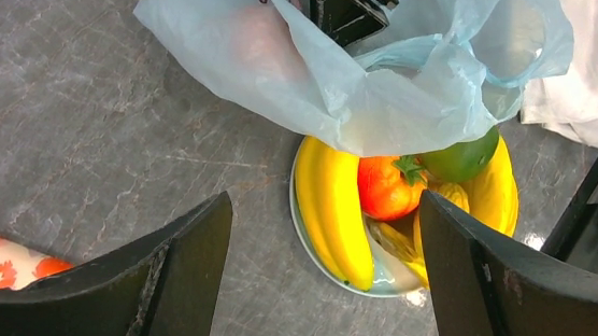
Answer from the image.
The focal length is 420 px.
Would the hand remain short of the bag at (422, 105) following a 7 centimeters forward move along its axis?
yes
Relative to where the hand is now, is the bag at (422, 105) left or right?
right
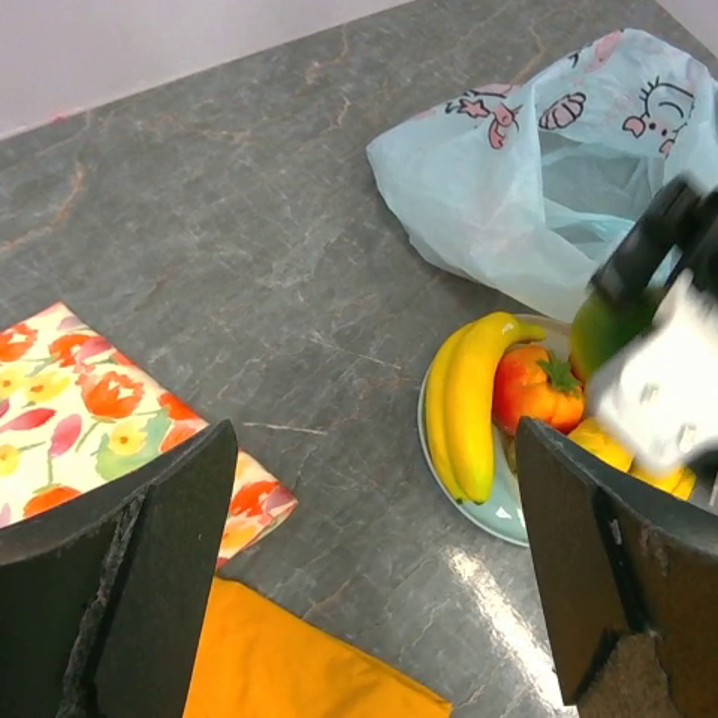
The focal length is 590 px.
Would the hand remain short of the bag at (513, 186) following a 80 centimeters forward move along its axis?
no
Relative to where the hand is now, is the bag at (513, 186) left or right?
right
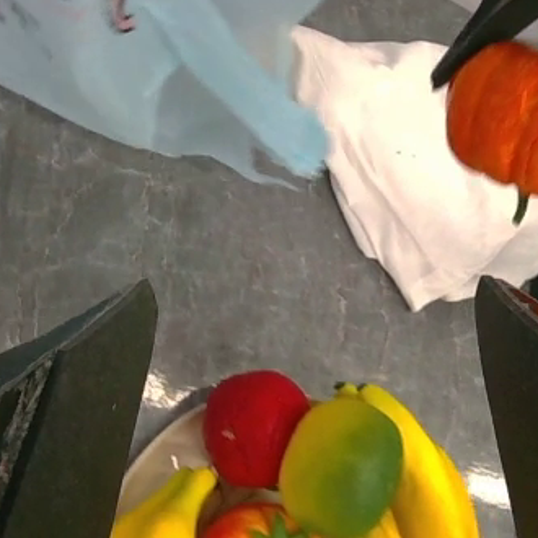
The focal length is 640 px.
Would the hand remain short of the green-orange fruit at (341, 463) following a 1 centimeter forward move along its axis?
yes
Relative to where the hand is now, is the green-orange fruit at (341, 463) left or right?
right
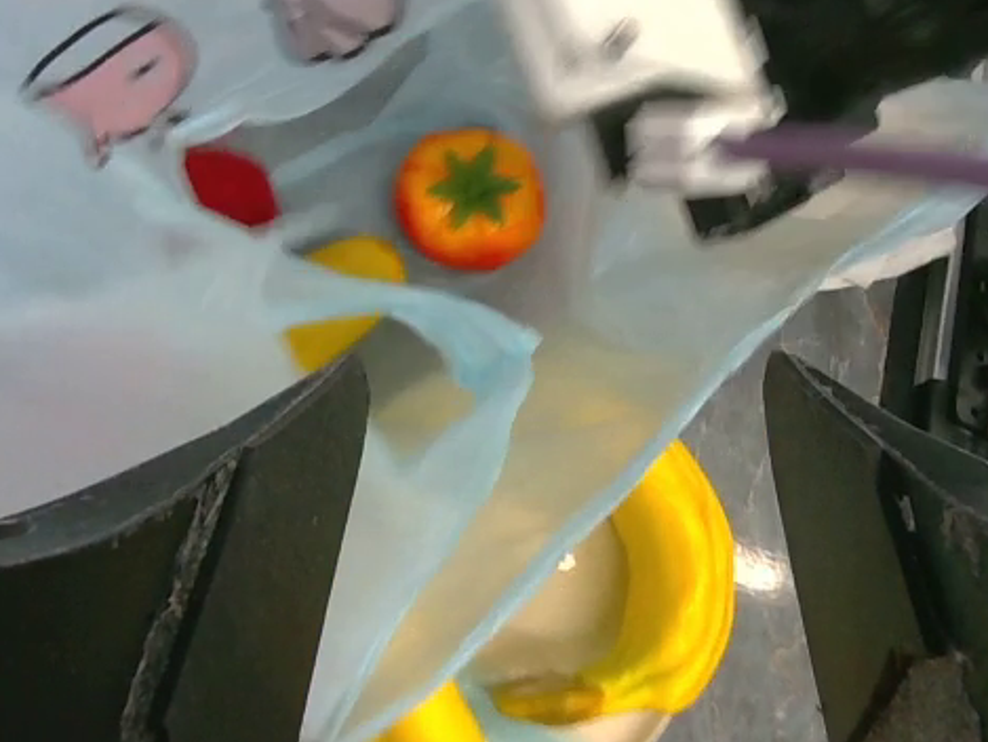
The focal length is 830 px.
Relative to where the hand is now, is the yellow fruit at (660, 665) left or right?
right
